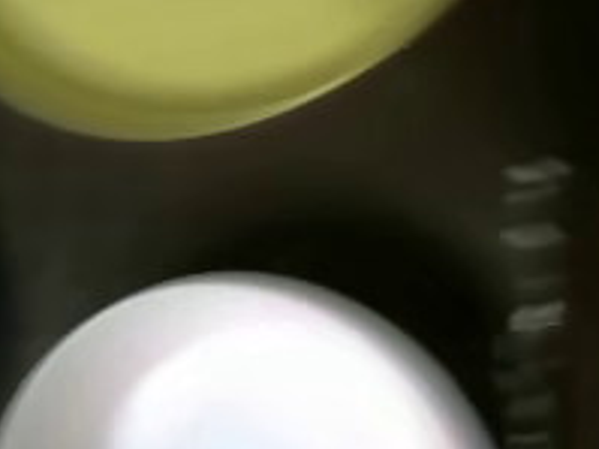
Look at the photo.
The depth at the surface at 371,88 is 10.9 inches.
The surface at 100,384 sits 10.3 inches from the camera.
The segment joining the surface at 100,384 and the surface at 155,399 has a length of 0.7 inches.
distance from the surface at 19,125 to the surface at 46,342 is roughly 2.7 inches
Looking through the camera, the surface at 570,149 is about 10.5 inches away.
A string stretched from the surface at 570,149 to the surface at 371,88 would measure 2.1 inches.
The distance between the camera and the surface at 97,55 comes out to 11.5 inches.
